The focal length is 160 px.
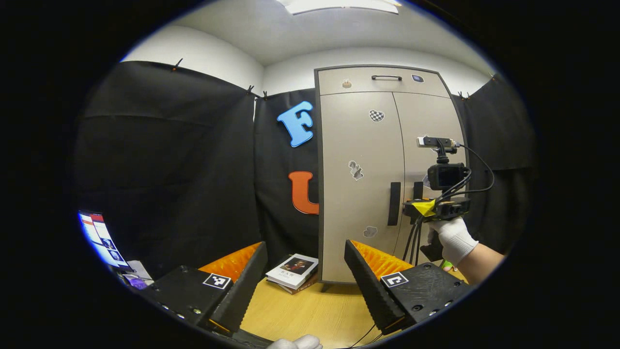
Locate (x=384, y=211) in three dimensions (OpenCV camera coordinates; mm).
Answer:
(225, 115, 402)

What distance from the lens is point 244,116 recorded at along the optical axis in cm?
90.5

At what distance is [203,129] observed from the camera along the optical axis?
0.66 meters

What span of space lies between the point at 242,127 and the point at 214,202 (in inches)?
21.93

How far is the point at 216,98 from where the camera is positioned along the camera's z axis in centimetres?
69.8

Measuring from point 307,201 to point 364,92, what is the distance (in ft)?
2.43

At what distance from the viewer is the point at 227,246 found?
2.428 feet

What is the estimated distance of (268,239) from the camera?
1.01m

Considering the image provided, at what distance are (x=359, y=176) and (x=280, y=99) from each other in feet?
3.04

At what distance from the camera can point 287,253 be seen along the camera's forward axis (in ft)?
3.24

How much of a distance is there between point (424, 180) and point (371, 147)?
0.20m

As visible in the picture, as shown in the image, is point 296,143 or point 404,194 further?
point 296,143

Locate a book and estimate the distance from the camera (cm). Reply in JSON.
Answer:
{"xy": [292, 272], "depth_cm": 57.8}

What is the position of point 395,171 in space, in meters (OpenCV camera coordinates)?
(0.248, -0.018, 0.388)

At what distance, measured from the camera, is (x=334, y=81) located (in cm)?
42.9

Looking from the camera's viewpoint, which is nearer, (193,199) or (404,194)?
(404,194)

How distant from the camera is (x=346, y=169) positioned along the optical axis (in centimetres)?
43.0

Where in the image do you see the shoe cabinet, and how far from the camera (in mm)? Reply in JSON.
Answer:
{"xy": [361, 174], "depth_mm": 420}

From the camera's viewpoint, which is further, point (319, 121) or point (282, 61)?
point (282, 61)
